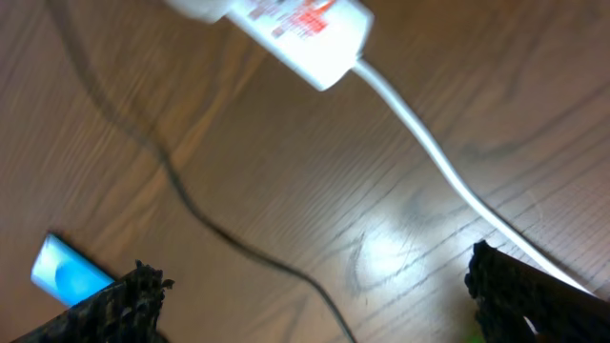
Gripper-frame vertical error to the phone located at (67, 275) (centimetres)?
19.1cm down
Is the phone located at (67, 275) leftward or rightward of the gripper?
left
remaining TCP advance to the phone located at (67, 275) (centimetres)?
approx. 20.2cm
